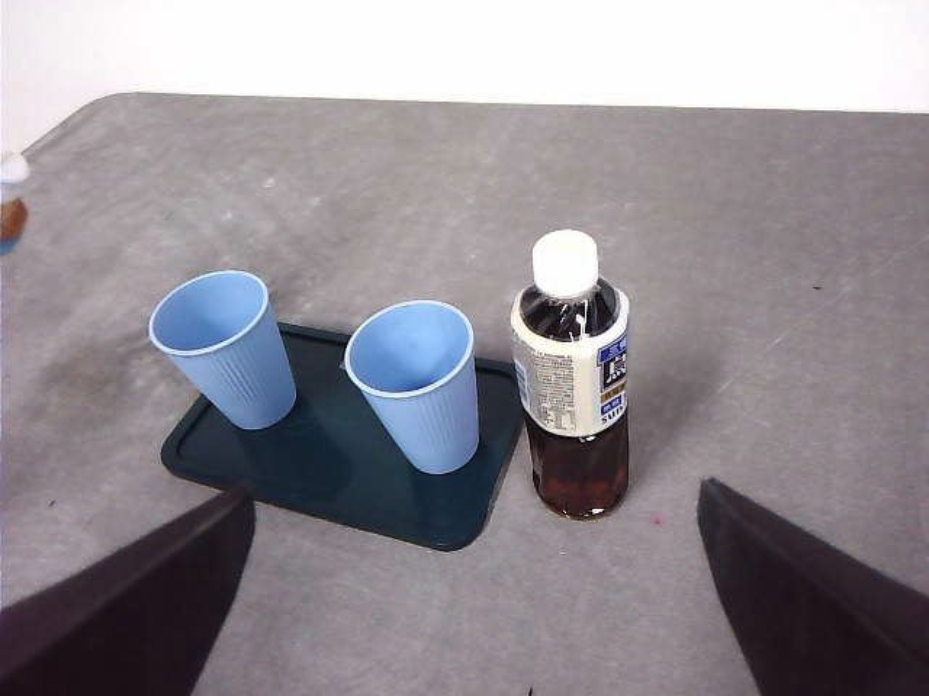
Looking at the dark bottle, how wide is it? Tell me briefly.
5.8 cm
The tray — depth? Tell me briefly.
Its depth is about 47.4 cm.
